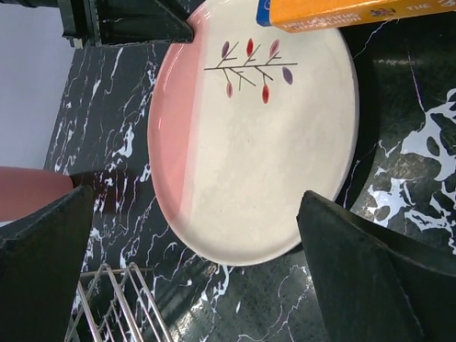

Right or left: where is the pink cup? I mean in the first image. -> left
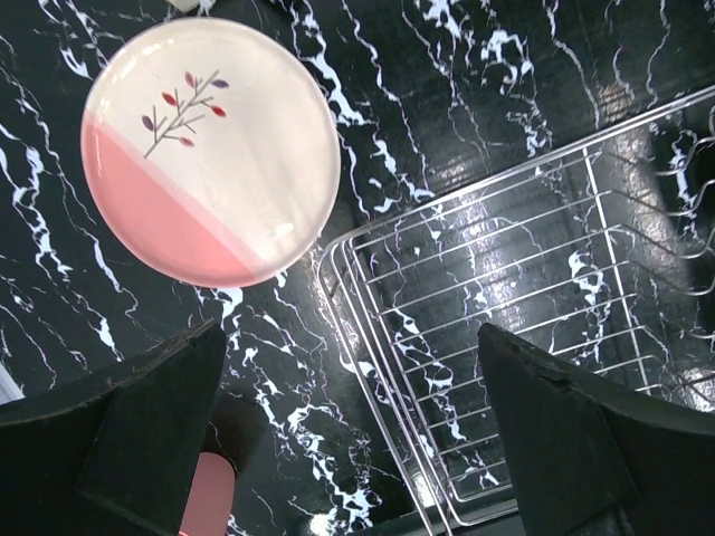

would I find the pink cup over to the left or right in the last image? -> left
